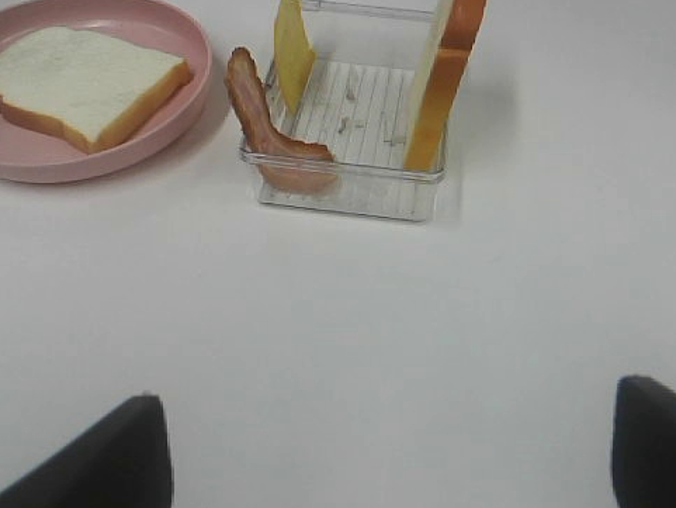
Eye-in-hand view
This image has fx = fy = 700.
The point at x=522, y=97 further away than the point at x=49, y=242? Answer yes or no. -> yes
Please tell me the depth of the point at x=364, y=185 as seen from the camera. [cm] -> 45.2
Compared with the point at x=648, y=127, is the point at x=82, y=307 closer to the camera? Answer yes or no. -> yes
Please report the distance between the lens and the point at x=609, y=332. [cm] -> 41.5
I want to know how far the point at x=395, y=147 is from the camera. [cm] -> 52.2
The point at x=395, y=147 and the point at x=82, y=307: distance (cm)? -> 24.2
